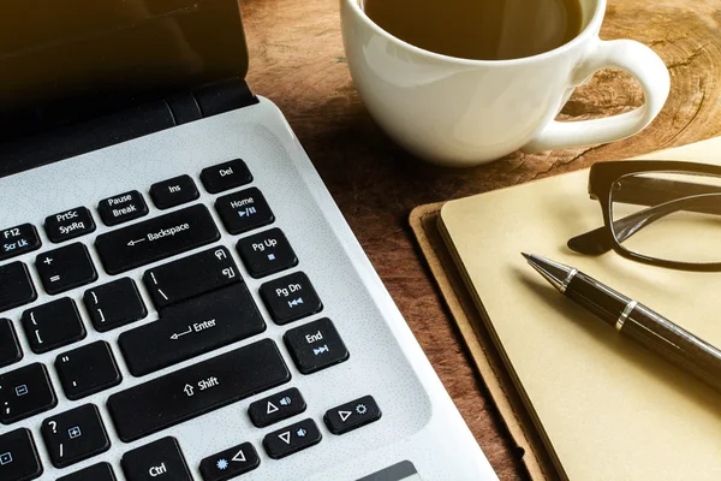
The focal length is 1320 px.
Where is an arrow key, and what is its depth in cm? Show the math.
Position in the image: (276, 408)
Opposite edges: (250, 417), (302, 398)
Size in the image = √((302 − 250)² + (417 − 398)²) = 55 px
Physical size ≈ 1.4 cm
Depth = focal length × physical size / size in the image = 1320 × 1.4 / 55 = 33.6 cm
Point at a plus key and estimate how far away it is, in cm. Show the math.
Position in the image: (65, 268)
Opposite edges: (39, 273), (91, 262)
Size in the image = √((91 − 39)² + (273 − 262)²) = 53 px
Physical size ≈ 1.5 cm
Depth = focal length × physical size / size in the image = 1320 × 1.5 / 53 = 37.4 cm
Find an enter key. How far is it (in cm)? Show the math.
Position in the image: (192, 330)
Opposite edges: (124, 356), (255, 304)
Size in the image = √((255 − 124)² + (356 − 304)²) = 141 px
Physical size ≈ 3.9 cm
Depth = focal length × physical size / size in the image = 1320 × 3.9 / 141 = 36.5 cm
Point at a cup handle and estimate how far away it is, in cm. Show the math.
Position in the image: (613, 124)
Opposite edges: (524, 152), (657, 55)
Size in the image = √((657 − 524)² + (152 − 55)²) = 165 px
Physical size ≈ 5.1 cm
Depth = focal length × physical size / size in the image = 1320 × 5.1 / 165 = 40.8 cm
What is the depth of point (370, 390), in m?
0.352
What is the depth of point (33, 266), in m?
0.369
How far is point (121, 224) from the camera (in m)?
0.381
